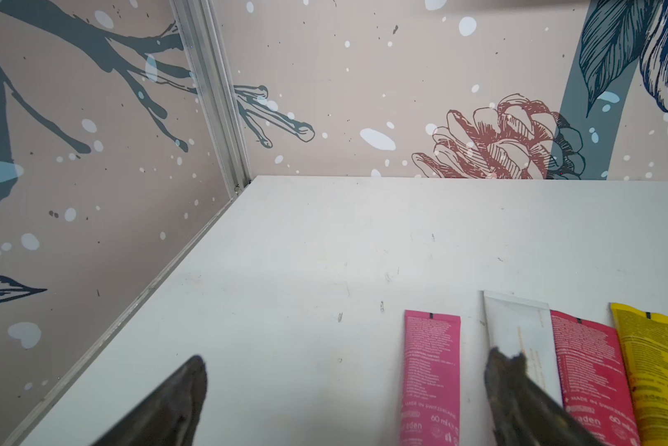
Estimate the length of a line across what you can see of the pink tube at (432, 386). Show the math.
Real span ≈ 3.8 cm
Opposite edges: (402, 385), (460, 387)
Apparent span = sqrt((460 - 402)^2 + (387 - 385)^2) = 58 px
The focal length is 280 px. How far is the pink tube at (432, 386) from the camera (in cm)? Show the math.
Depth = focal length * real span / apparent span = 280 * 3.8 / 58 = 18.3 cm
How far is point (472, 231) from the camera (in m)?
0.344
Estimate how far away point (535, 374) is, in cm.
18.8
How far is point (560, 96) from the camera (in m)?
0.421
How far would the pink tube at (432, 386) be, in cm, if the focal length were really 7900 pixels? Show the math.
Depth = focal length * real span / apparent span = 7900 * 3.8 / 58 = 517.6 cm
